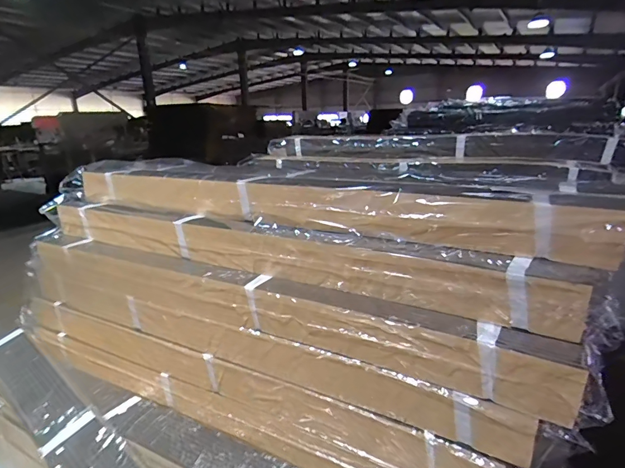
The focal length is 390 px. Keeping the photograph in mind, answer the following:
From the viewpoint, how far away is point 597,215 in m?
0.418

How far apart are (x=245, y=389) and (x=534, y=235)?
1.545 ft

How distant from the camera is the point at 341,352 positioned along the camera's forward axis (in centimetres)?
51.5

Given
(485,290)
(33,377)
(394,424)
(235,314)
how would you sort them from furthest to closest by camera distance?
(33,377), (235,314), (394,424), (485,290)

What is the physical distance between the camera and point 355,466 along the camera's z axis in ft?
1.782

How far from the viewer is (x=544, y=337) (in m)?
0.426

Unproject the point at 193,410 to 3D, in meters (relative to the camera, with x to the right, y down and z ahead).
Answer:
(-0.211, 0.314, 0.695)

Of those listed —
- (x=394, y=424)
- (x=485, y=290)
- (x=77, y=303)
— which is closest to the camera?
(x=485, y=290)

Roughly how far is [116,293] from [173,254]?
138 millimetres

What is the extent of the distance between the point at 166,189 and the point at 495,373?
0.634 metres

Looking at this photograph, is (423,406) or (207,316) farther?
(207,316)

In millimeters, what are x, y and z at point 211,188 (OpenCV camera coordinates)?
(-179, -81, 692)

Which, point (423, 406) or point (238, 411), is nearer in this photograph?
point (423, 406)

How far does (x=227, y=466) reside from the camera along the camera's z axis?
60.4 cm

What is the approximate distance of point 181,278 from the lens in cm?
63.5

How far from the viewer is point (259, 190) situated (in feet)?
2.132

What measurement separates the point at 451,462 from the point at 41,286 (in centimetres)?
88.3

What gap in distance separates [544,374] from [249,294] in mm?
378

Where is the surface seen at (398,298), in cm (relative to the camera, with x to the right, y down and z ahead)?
(11.3, 8.5, 51.3)

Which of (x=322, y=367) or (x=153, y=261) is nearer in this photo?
(x=322, y=367)

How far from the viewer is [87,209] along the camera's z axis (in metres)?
0.823

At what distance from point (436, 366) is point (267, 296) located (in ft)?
0.795

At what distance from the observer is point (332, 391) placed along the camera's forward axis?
21.17 inches
